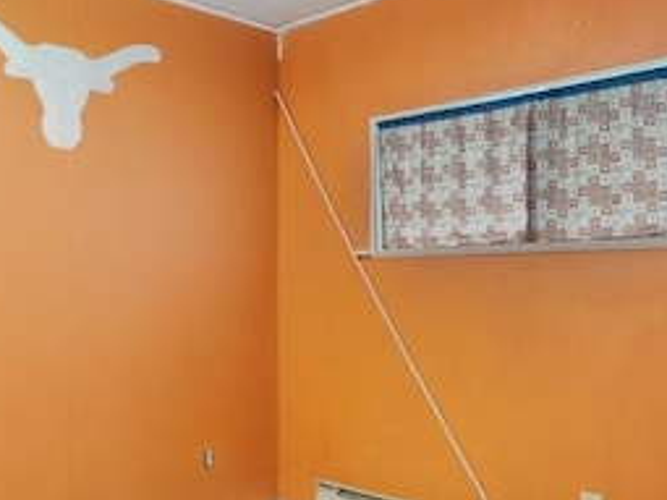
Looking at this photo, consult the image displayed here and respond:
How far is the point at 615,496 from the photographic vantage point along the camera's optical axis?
291 cm

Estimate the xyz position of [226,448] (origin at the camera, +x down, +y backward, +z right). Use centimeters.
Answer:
(94, -368, -52)

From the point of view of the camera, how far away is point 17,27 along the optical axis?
2936 mm

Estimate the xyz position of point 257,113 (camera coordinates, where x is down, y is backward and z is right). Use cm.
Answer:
(-66, -392, -39)

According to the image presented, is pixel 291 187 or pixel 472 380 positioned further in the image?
pixel 291 187

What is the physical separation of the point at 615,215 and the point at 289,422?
72.1 inches

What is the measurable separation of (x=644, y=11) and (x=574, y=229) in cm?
75

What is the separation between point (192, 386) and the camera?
355 cm

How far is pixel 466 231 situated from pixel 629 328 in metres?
0.69

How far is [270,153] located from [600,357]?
1.83 meters

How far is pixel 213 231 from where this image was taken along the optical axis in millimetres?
3691

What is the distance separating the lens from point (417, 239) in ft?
11.2

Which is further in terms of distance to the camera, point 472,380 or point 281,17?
point 281,17

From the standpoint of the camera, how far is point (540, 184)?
122 inches

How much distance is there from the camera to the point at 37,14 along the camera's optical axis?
301 cm

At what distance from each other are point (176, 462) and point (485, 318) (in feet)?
4.80

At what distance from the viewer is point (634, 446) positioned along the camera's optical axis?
2.88 meters

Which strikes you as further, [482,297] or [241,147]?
[241,147]

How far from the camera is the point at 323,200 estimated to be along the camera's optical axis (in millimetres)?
3811

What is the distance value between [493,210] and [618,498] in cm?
111

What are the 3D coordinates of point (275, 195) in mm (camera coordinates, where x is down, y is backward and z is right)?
(-270, -4001, -308)
